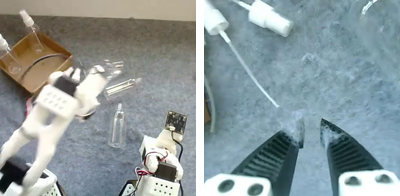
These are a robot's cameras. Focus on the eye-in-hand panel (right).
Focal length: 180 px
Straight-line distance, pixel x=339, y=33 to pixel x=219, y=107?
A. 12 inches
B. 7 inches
B
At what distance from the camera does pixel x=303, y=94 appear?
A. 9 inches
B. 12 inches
A
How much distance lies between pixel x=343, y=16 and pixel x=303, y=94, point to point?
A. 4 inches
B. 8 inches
A
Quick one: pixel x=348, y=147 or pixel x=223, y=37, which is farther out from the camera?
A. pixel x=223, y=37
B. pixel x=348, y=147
A
